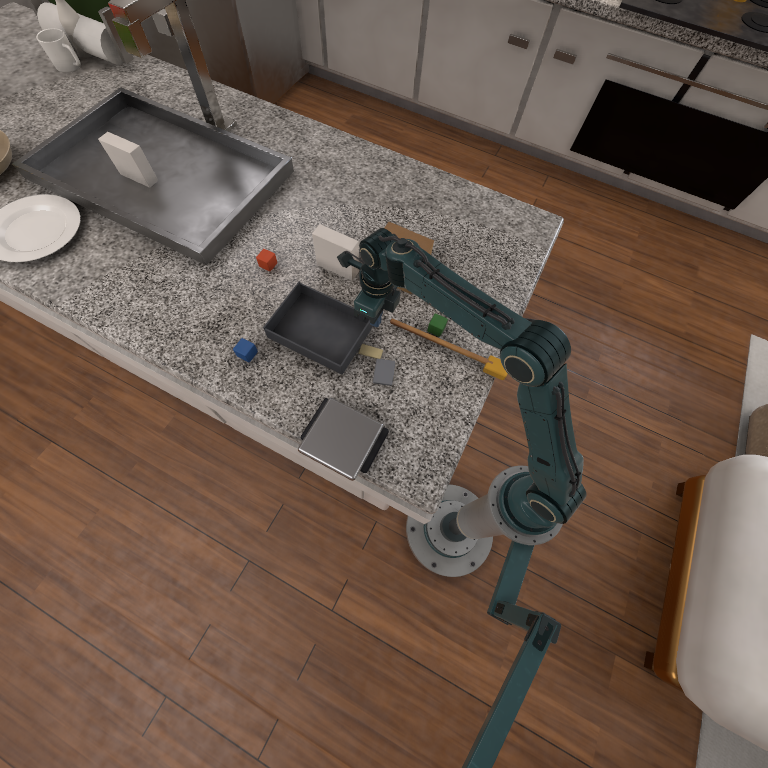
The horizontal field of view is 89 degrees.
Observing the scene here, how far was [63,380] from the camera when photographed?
1.929 m

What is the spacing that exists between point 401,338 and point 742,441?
6.708 feet

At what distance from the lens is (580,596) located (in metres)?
1.649

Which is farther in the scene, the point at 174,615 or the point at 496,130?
the point at 496,130

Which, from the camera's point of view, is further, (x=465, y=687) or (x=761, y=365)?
(x=761, y=365)

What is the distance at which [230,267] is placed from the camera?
1115 mm

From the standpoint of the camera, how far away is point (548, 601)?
5.364 ft

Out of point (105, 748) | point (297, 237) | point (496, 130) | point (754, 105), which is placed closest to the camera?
point (297, 237)

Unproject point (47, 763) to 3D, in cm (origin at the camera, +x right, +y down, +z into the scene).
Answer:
(-117.7, 132.7, 135.2)

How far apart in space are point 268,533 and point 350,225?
1308mm

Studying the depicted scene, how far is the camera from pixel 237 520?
170.4cm

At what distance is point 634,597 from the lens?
5.437ft

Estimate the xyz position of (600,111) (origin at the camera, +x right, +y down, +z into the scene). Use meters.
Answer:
(1.300, -1.637, 2.322)

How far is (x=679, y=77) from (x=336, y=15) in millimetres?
2132

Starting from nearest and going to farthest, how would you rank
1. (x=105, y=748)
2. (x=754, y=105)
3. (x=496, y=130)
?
(x=105, y=748) → (x=754, y=105) → (x=496, y=130)

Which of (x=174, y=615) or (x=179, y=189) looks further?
(x=174, y=615)

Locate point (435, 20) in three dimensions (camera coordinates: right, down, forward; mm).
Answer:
(314, -2217, 2358)

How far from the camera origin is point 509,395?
201.7cm

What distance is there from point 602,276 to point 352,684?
2497 mm

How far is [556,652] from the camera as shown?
156.1 centimetres

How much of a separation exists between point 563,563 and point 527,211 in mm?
1456

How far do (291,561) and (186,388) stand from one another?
0.989 metres

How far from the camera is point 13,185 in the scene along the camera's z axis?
1202mm
